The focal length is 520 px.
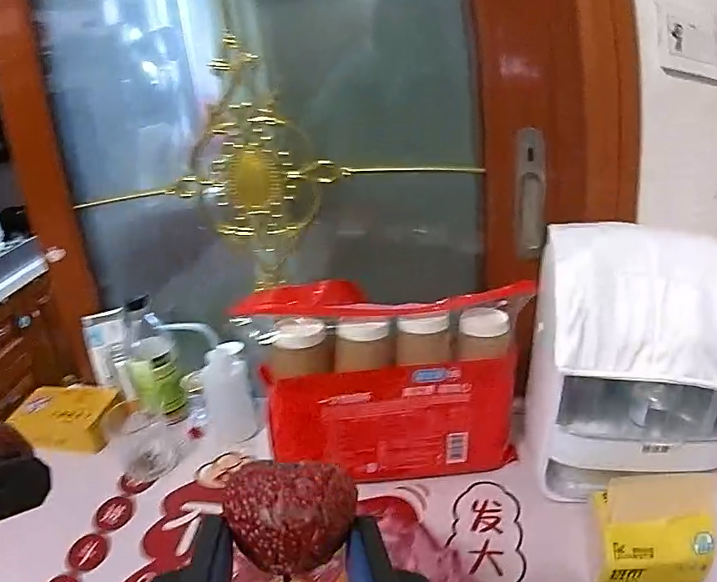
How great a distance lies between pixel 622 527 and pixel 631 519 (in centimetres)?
1.3

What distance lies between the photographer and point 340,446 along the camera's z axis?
54.8cm

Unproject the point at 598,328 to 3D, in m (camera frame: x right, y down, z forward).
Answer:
(0.212, 0.024, 0.414)

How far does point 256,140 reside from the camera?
2.097ft

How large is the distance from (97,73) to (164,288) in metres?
0.354

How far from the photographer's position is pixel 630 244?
0.437 metres

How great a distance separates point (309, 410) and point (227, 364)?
156 millimetres

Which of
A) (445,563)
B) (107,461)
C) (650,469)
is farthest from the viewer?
(107,461)

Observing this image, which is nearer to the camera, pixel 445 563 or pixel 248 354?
pixel 445 563

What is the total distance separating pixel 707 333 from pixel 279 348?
430 millimetres

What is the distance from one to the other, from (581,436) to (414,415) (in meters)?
0.182

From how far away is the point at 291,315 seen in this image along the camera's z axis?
0.529 meters

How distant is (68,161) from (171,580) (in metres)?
0.772

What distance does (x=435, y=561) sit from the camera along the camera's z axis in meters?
0.401

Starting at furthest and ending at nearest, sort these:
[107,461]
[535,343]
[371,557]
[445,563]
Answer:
1. [107,461]
2. [535,343]
3. [445,563]
4. [371,557]

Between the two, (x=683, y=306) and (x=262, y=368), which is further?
(x=262, y=368)

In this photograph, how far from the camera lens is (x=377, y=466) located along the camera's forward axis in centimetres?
55.9

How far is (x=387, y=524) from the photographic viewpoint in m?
0.439

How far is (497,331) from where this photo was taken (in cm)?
53.3

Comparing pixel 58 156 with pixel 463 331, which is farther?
pixel 58 156

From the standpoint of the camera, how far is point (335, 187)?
0.652 meters

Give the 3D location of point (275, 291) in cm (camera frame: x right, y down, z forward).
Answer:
(-8.9, 0.0, 55.2)

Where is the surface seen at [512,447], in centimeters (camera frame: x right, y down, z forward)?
(19.9, 18.9, 60.6)
